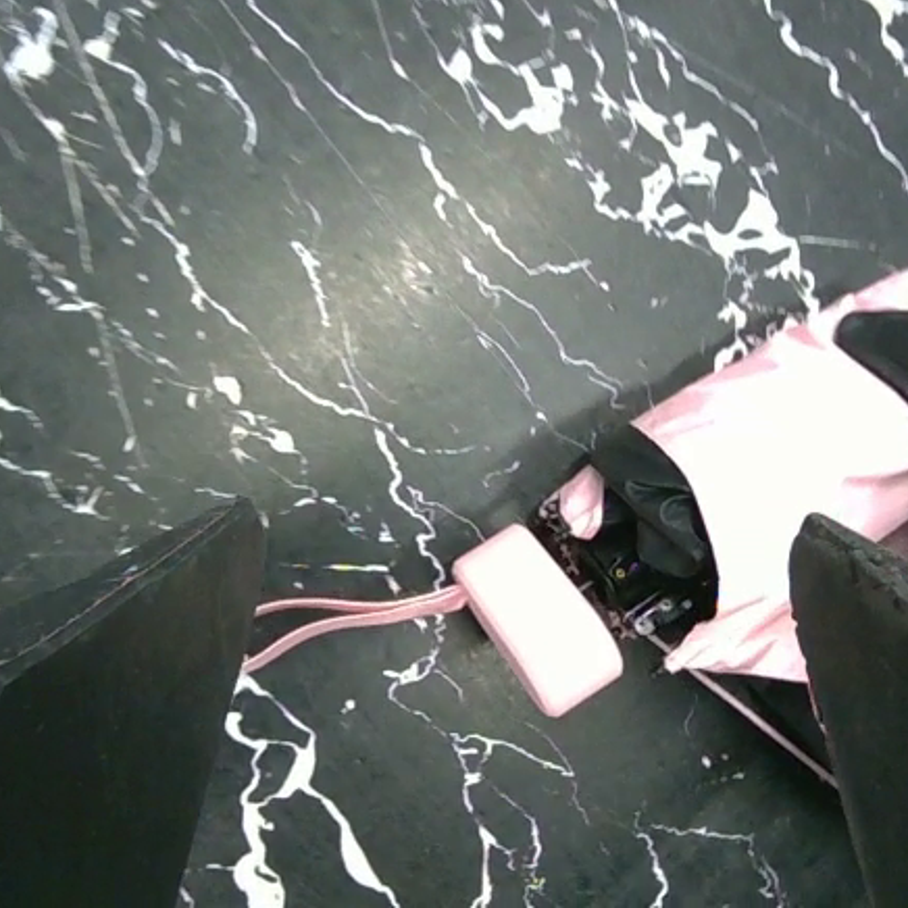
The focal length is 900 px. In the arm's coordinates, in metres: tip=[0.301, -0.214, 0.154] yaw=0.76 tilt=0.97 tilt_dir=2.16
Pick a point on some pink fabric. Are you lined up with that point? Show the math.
Pink fabric: at (796, 440)
Going straight down, the gripper lands at: (415, 505)
Offset right in the image ~ 0.091 m
Offset up in the image ~ 0.018 m
Image right, in the arm's axes = (cos(yaw), sin(yaw)) = (cos(0.76), sin(0.76)) = (0.725, 0.689)
Image up, in the arm's axes = (-sin(yaw), cos(yaw)) = (-0.689, 0.725)
Move = offset right * image right + offset up * image up = 0.091 * (0.725, 0.689) + 0.018 * (-0.689, 0.725) = (0.054, 0.076) m
Target = tip + move = (0.301, -0.214) + (0.054, 0.076) = (0.355, -0.138) m
Length of the move = sqrt(0.054**2 + 0.076**2) = 0.093 m
Lined up (within 0.02 m)? 0.093 >= 0.02, so no
